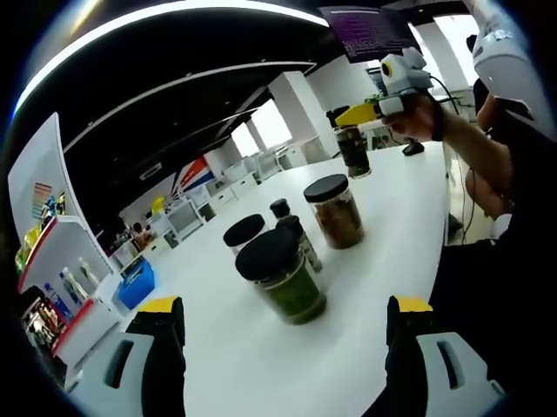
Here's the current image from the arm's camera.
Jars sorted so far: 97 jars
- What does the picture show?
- A tilted wide-angle view of a white table with several dark-lidded jars on it, with a person at the right holding a gripper device in a bright, open room.
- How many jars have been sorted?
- So far, 97 jars have been sorted.
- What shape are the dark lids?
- Round and flat
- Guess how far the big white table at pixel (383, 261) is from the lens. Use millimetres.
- 259 millimeters.
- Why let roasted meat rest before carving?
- Resting helps the meat hold on to its juices when it is cut.
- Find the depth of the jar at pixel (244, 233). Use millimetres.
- 310 millimeters.
